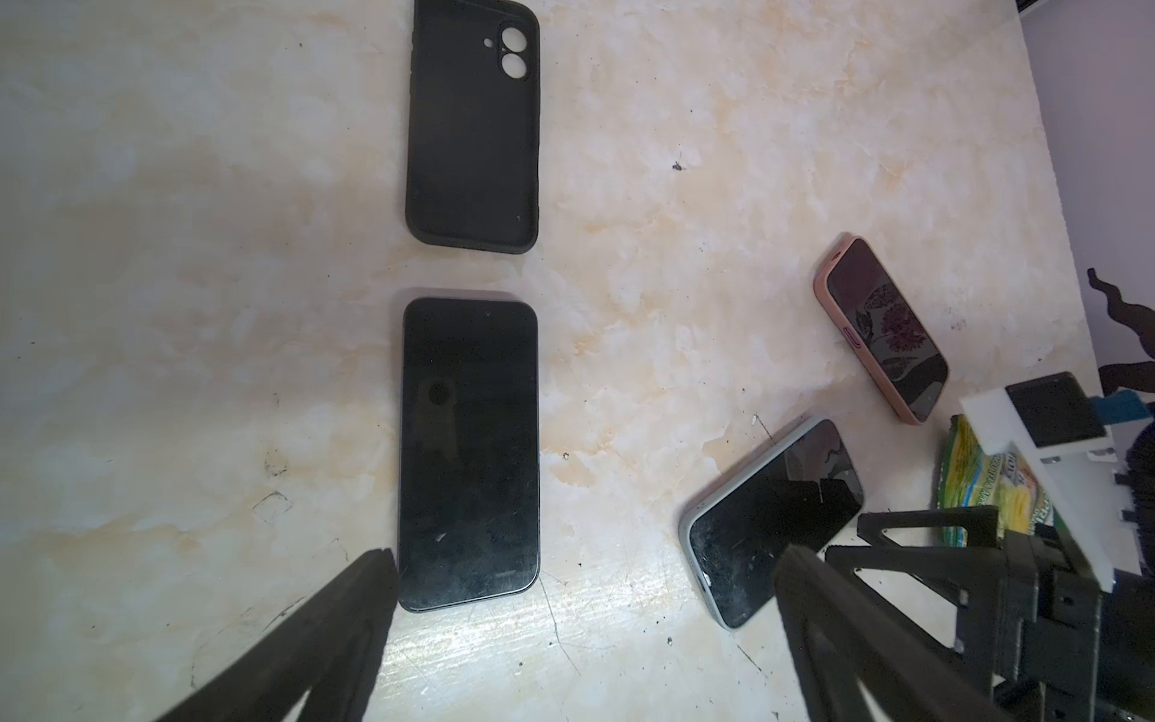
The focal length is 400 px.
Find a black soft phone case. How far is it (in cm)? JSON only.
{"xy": [471, 178], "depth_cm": 23.7}
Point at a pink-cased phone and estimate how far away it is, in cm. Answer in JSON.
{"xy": [912, 339], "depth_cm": 34.8}
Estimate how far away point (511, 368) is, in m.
0.225
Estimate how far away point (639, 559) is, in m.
0.247
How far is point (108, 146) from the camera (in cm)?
18.3
